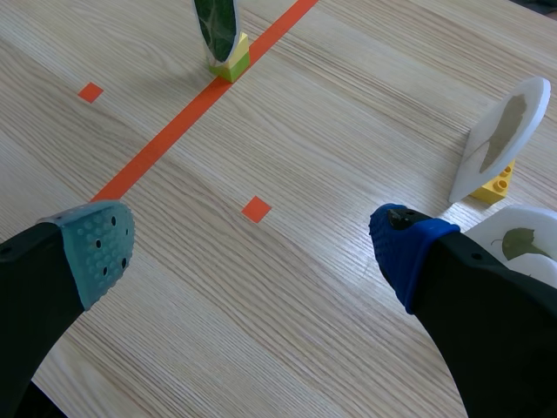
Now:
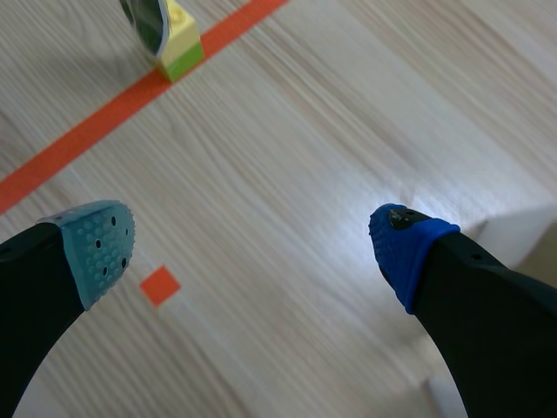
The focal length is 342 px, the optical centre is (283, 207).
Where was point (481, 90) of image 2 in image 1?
[442, 52]
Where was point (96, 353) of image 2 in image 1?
[222, 262]
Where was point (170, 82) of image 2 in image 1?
[230, 82]
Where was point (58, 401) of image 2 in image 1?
[204, 297]
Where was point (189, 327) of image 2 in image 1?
[284, 233]
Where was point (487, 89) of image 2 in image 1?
[446, 51]
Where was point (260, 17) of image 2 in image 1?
[281, 34]
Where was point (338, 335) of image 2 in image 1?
hidden
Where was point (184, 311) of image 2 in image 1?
[277, 223]
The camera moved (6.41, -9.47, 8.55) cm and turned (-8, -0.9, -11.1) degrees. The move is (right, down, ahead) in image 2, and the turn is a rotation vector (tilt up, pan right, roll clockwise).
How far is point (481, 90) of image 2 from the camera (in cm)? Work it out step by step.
Same point in image 1: (442, 52)
Lens distortion: small
With the camera's turn undone = (442, 52) rotated by (8, 0.9, 11.1) degrees = (494, 27)
Shift in y = 27 - 90 = -63 px
Pixels from centre = 27 - 207 = -180 px
Depth = (focal length · move down - pixels from centre · move ahead) / shift = (342 · (-9.47) - (-180) · 8.55) / (-63) = (-3238.74 - (-1539)) / (-63) = -1699.74 / (-63) = 27.0 cm
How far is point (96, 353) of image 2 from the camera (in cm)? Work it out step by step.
Same point in image 1: (222, 262)
Lens distortion: small
With the camera's turn undone = (222, 262) rotated by (8, 0.9, 11.1) degrees = (223, 202)
Shift in y = 202 - 353 = -151 px
Pixels from centre = 202 - 207 = -5 px
Depth = (focal length · move down - pixels from centre · move ahead) / shift = (342 · (-9.47) - (-5) · 8.55) / (-151) = (-3238.74 - (-42.75)) / (-151) = -3195.99 / (-151) = 21.2 cm
